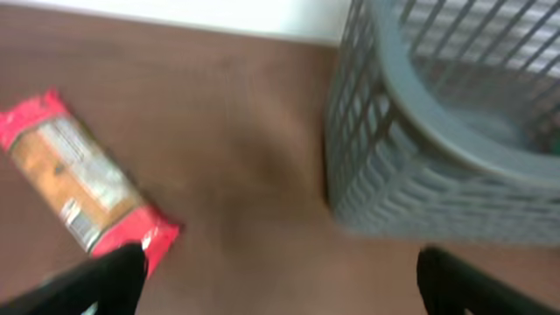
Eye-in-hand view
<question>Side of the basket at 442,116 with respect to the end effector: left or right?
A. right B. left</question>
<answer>A</answer>
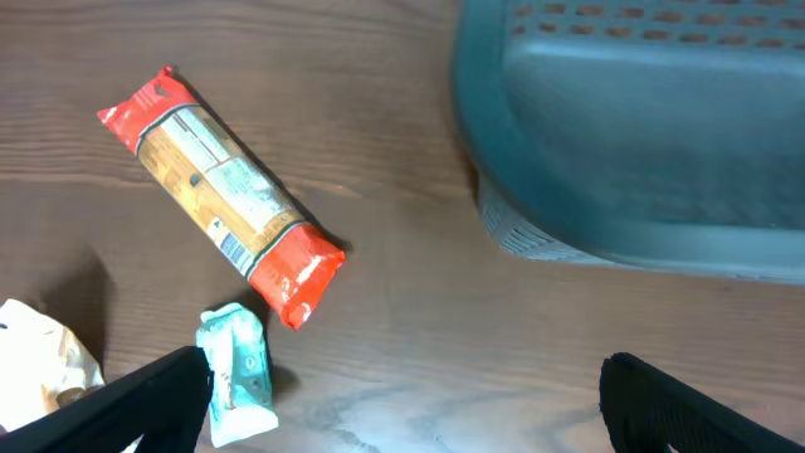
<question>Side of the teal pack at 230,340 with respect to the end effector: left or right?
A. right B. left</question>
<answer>B</answer>
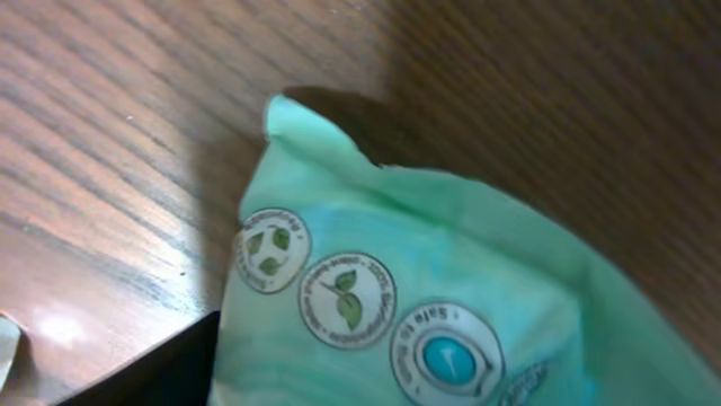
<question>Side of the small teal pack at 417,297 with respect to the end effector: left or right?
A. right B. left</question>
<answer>A</answer>
